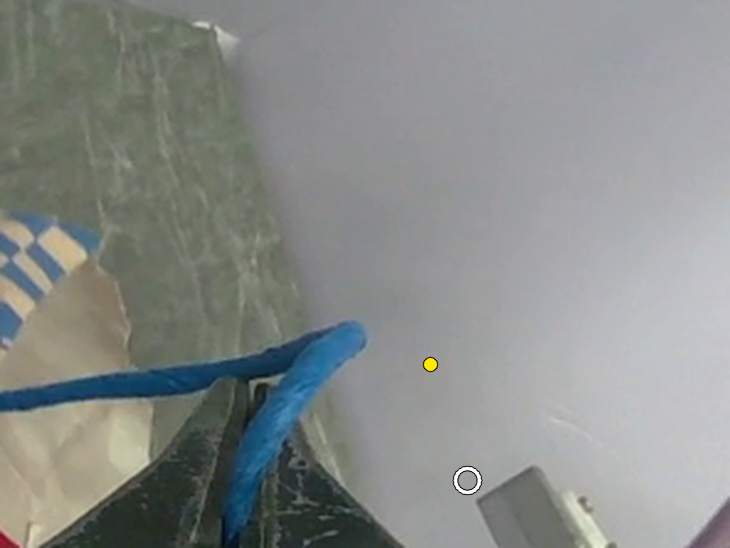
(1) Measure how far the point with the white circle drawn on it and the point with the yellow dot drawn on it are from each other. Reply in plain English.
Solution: About 119 mm apart.
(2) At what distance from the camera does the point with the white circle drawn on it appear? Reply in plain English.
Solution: I'd estimate 953 mm.
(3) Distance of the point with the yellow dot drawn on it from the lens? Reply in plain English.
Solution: The camera is 956 mm from the point with the yellow dot drawn on it.
